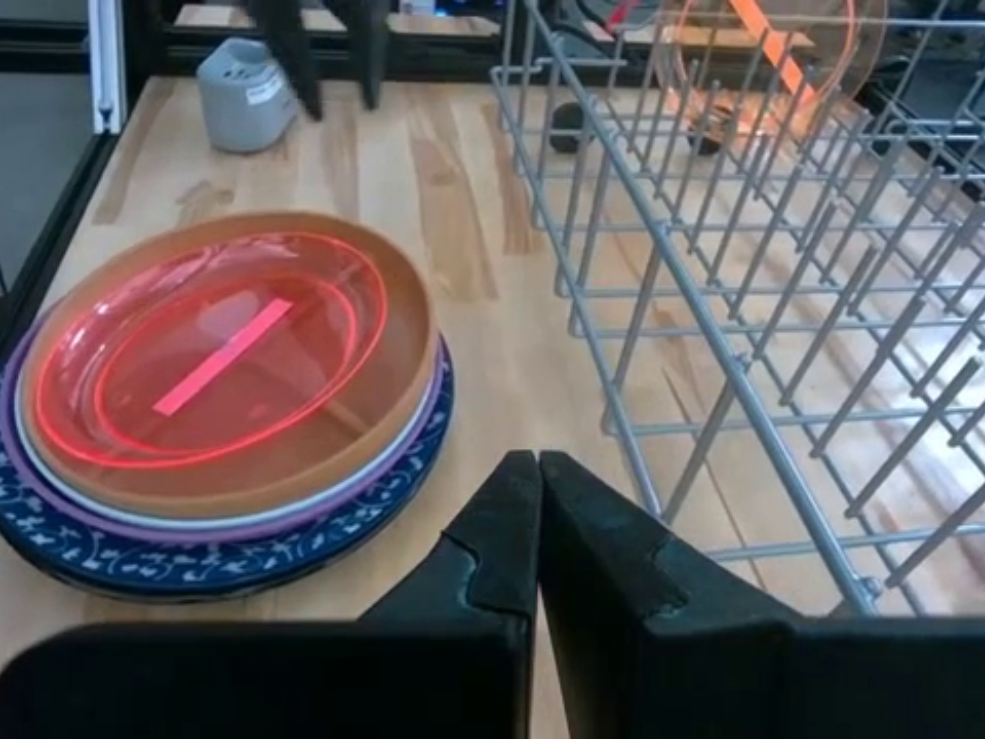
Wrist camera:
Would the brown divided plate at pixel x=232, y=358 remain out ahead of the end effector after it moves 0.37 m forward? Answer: No
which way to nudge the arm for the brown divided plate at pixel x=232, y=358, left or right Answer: Left
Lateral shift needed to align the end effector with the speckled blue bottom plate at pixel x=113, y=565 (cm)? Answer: Left: 15.4 cm
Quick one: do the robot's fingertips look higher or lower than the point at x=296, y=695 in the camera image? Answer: Higher
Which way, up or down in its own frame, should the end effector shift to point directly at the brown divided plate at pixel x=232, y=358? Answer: Down
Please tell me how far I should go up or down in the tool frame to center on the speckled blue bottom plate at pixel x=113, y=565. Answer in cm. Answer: Down: 10.3 cm
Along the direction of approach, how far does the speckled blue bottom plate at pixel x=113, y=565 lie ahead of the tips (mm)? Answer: About 113 mm
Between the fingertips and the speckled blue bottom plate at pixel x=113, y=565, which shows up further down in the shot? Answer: The speckled blue bottom plate at pixel x=113, y=565
